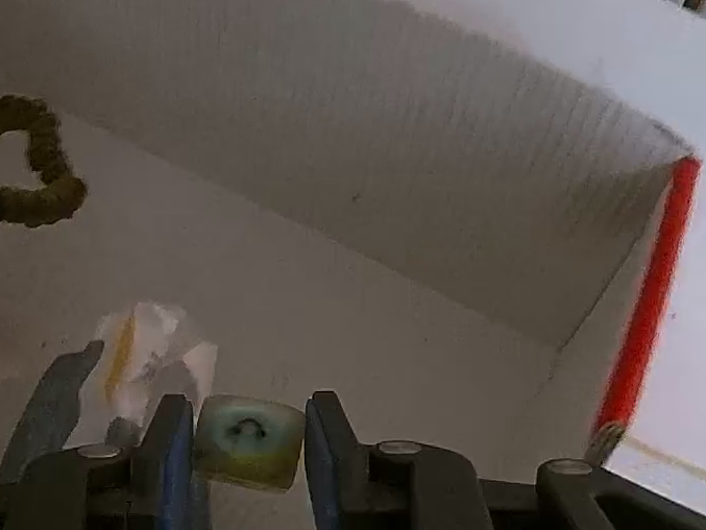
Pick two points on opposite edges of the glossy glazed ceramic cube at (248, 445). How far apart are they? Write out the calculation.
Actual span ≈ 1.5 cm
Edges: (242, 486), (255, 399)
Apparent span = √((255 − 242)² + (486 − 399)²) = 88 px
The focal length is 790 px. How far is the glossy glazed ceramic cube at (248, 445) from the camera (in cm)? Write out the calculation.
Distance from the camera = focal length × actual span ÷ apparent span = 790 × 1.5 ÷ 88 = 13.5 cm
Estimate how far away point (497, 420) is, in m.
0.254
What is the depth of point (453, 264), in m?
0.270
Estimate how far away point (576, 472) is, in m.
0.086
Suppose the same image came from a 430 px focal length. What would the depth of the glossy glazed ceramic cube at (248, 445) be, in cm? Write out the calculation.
Distance from the camera = focal length × actual span ÷ apparent span = 430 × 1.5 ÷ 88 = 7.3 cm
